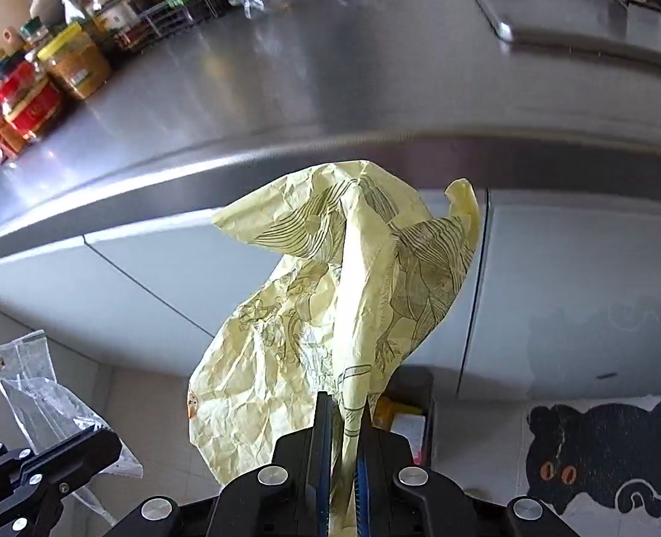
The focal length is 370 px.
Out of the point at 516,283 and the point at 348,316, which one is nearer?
the point at 348,316

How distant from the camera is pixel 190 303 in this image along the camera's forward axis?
17.89 inches

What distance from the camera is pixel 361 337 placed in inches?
3.44

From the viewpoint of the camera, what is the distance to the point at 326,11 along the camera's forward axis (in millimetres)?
282

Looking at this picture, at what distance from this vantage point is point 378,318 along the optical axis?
0.293 feet

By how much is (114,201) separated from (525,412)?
2.999 ft

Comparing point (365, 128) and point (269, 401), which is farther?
point (365, 128)

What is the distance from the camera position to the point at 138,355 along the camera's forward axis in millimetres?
862

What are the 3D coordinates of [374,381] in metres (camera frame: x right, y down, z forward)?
(0.012, 0.031, 0.098)

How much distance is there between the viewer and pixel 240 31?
31.4 cm

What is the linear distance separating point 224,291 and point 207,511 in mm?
350

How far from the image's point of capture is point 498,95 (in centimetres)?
16.4

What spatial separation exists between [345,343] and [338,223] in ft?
0.15

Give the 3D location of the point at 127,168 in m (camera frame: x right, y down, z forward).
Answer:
(-0.142, -0.074, 0.229)

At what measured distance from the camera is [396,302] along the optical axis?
100 millimetres

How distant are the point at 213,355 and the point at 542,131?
0.18 m

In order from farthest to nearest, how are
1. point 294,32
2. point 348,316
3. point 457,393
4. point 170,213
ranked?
1. point 457,393
2. point 294,32
3. point 170,213
4. point 348,316
